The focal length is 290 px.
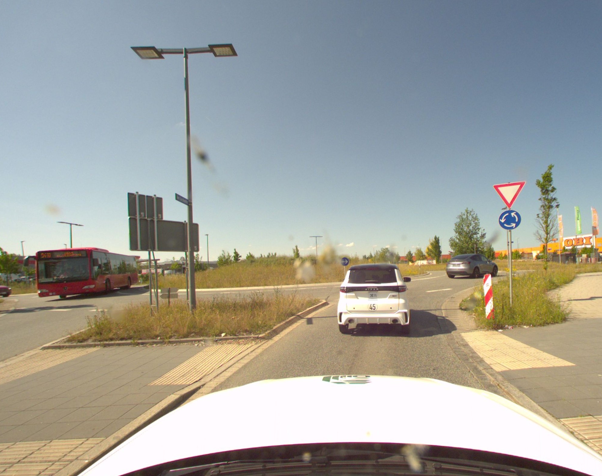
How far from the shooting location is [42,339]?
7462 mm

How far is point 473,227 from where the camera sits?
50382mm

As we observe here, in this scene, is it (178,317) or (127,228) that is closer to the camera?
(178,317)

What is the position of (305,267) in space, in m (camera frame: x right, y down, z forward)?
(0.49, 2.37, 23.08)

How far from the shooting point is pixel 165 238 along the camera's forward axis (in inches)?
364

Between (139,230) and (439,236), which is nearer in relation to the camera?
(139,230)

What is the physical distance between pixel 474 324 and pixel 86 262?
2132cm

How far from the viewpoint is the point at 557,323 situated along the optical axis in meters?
5.38

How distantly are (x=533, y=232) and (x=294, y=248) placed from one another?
768 inches

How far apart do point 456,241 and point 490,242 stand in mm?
18187

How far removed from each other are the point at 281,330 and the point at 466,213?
55925 mm

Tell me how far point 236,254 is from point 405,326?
71927 mm

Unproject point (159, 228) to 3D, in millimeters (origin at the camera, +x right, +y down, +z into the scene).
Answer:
(-3960, -206, 9170)

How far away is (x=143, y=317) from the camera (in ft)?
26.6

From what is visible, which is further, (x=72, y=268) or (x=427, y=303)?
(x=72, y=268)

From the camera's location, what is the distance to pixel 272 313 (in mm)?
7432

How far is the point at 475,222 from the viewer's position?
50783 mm

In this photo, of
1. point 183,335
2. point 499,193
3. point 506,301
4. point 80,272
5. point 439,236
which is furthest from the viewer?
point 439,236

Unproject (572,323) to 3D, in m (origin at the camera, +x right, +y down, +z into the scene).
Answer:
(5.69, 1.74, 5.28)

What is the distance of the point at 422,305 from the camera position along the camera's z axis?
8.64m

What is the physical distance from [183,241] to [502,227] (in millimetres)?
9558

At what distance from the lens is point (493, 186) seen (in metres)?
8.15

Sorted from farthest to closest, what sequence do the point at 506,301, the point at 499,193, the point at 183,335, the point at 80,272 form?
the point at 80,272, the point at 499,193, the point at 506,301, the point at 183,335
